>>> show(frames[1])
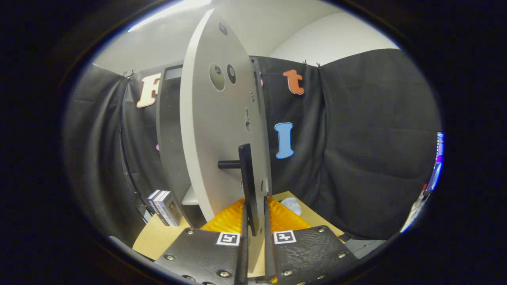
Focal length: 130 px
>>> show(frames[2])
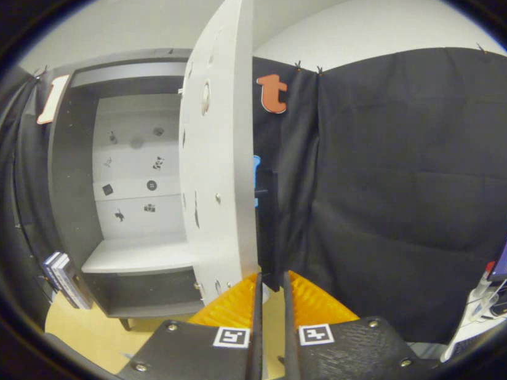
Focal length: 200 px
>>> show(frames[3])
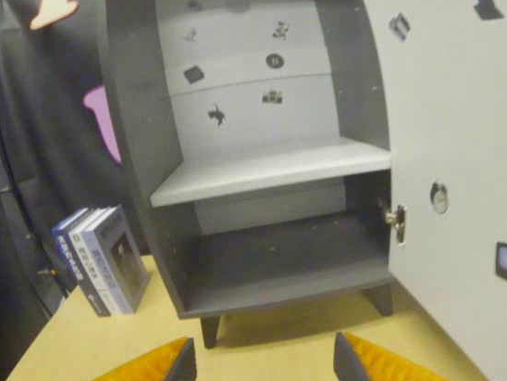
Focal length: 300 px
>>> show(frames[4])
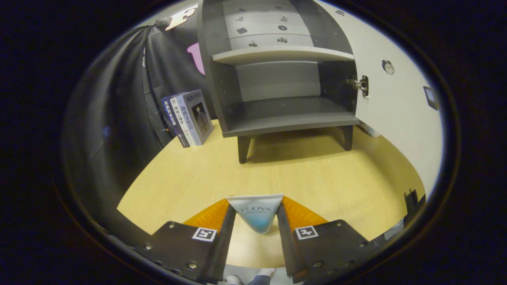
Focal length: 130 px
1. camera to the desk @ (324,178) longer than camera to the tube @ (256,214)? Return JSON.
{"result": true}
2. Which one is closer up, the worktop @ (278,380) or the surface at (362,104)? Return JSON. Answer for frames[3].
{"result": "worktop @ (278,380)"}
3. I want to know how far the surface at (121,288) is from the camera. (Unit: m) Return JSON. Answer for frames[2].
{"result_m": 0.573}
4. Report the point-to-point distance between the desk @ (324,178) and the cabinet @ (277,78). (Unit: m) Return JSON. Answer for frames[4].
{"result_m": 0.478}
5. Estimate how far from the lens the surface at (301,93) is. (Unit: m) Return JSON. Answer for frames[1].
{"result_m": 1.011}
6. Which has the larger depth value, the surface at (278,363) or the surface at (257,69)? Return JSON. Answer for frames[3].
{"result": "surface at (257,69)"}
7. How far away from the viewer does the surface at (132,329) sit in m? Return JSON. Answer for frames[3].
{"result_m": 0.592}
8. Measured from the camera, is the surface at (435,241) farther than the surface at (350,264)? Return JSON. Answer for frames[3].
{"result": false}
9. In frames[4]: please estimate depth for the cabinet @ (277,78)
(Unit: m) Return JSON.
{"result_m": 0.483}
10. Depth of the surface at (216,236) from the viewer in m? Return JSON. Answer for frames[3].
{"result_m": 0.722}
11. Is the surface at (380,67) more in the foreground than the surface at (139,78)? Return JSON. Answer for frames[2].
{"result": false}
